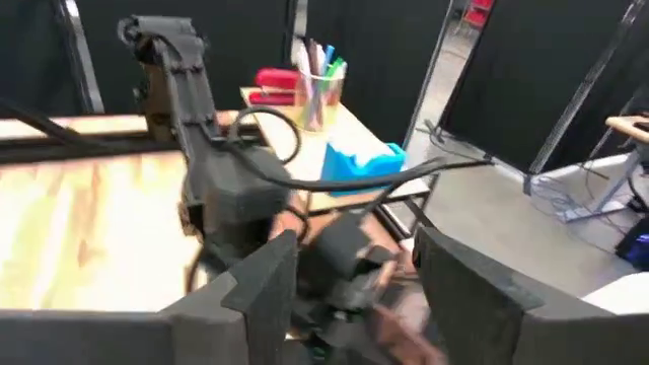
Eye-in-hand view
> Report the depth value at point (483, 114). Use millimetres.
Roughly 2728 mm from the viewpoint.
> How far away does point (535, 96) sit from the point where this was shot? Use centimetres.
238.2 cm from the camera.
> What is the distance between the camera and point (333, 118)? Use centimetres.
About 58.5 cm.
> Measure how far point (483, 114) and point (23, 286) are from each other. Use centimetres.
Roughly 294.9 cm in a straight line.
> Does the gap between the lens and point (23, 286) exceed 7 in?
yep
